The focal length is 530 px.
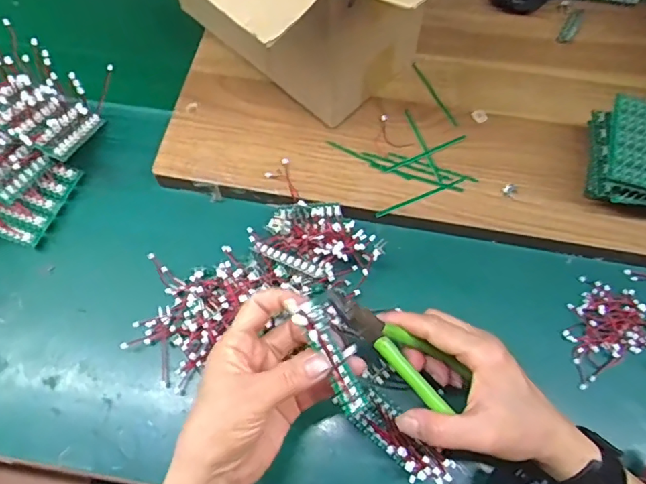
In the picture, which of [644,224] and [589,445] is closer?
[589,445]

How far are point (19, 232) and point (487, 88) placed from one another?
462 mm

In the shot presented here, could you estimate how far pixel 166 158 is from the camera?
507 millimetres

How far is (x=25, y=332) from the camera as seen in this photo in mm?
478

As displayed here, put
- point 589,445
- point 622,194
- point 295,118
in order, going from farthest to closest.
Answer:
point 295,118
point 622,194
point 589,445

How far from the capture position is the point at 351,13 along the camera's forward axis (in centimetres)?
38.7

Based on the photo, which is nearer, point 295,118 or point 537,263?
point 537,263

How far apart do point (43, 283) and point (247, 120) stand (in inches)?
9.61

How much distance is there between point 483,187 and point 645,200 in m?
0.13

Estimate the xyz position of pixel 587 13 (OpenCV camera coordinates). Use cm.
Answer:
(27.6, -23.8, 53.9)

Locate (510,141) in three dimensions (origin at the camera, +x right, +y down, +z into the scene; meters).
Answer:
(0.176, -0.094, 0.490)

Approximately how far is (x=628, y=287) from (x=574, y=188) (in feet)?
0.33

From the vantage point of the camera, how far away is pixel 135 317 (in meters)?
0.47

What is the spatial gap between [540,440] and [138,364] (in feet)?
1.06

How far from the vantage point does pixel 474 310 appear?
0.47m

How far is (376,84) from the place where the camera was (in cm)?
51.1

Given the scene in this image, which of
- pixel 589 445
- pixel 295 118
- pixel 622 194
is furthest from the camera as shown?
pixel 295 118

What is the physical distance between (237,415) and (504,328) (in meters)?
0.26

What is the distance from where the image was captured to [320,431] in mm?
428

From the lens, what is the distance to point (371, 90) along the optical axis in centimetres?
51.2

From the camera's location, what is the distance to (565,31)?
0.53 metres

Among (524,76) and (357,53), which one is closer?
(357,53)

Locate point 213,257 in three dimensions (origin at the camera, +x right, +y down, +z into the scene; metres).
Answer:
(-0.100, 0.014, 0.487)
